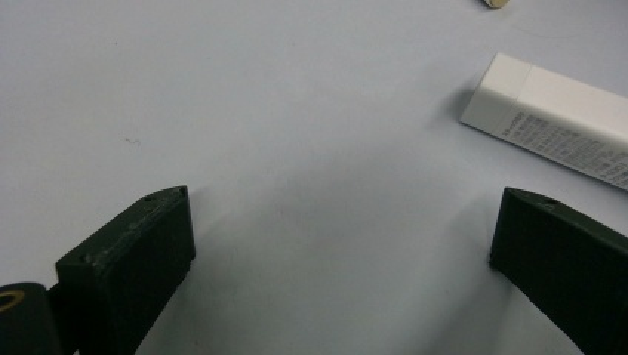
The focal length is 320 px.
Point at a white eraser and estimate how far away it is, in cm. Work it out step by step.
Location: (553, 123)
Edge pixels: (542, 155), (574, 80)
Size in the image = sqrt((574 - 542)**2 + (155 - 80)**2) = 82 px
Physical size ~ 2.5 cm
Distance from the camera = focal length * physical size / size in the image = 320 * 2.5 / 82 = 9.8 cm
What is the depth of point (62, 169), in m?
0.11
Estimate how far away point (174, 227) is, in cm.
7.7
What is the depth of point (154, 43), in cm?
13.9
